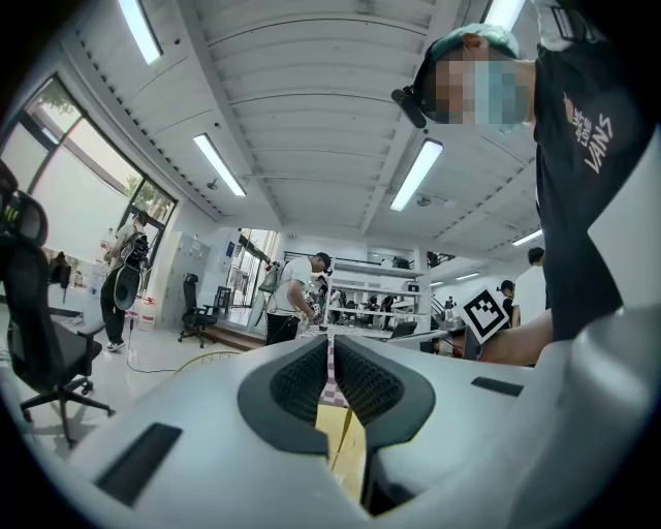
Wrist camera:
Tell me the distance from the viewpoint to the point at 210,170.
Approx. 2.33 m.
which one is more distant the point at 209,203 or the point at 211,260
The point at 211,260.
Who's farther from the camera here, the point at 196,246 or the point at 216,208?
The point at 216,208.
